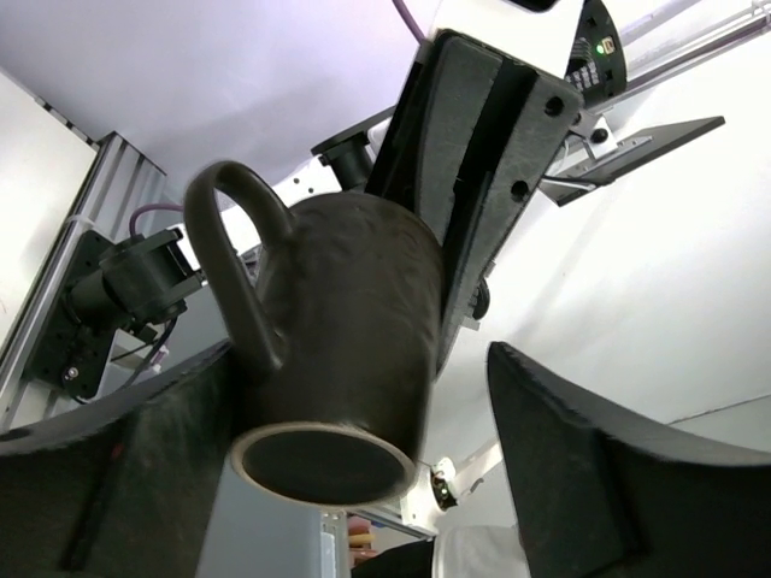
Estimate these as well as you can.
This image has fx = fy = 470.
Query: How far is the fingertip position from the small dark mug (m)? Format: JSON
Result: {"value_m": 0.032}
